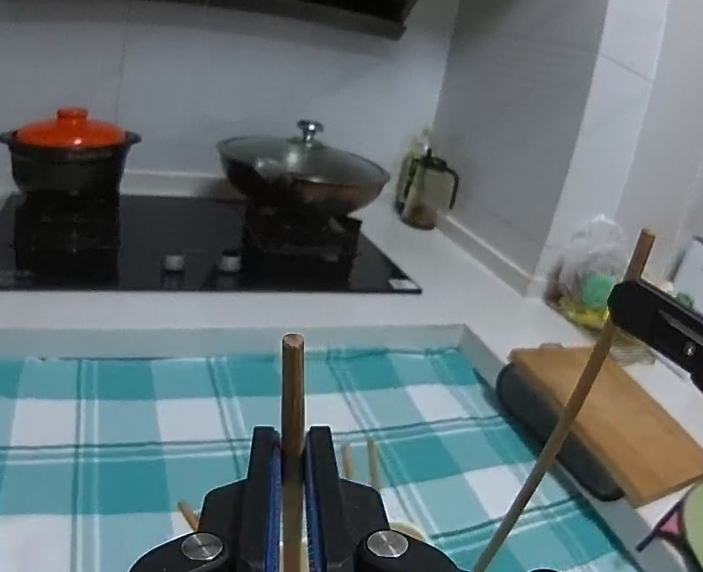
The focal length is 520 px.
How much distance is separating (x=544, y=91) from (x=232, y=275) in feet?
2.32

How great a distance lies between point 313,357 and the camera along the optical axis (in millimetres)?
741

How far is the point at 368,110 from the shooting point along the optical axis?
1.23 meters

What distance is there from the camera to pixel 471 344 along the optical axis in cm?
82.7

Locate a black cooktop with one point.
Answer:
(189, 249)

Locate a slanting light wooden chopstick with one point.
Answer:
(560, 426)

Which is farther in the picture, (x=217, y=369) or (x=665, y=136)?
(x=665, y=136)

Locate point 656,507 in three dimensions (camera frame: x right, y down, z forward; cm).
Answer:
(37.4, 25.4, 50.5)

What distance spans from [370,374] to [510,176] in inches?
22.48

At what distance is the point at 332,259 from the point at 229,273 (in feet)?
0.70

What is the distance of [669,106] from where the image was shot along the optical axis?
0.87 m

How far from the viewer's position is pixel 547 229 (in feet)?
3.17

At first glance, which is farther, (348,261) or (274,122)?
(274,122)

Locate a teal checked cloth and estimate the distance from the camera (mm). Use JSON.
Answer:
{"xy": [21, 451], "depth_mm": 446}

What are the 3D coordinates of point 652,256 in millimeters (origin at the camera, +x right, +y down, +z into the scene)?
(620, -66, 937)

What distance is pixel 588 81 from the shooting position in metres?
0.85

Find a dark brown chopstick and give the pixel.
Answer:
(292, 376)

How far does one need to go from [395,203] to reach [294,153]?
0.52m

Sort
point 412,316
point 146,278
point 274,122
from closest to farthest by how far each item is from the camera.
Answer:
point 146,278 → point 412,316 → point 274,122

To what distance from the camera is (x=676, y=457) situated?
0.58 metres

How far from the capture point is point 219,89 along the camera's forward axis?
106.5 centimetres

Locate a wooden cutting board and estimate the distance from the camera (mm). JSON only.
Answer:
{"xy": [615, 418], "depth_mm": 641}
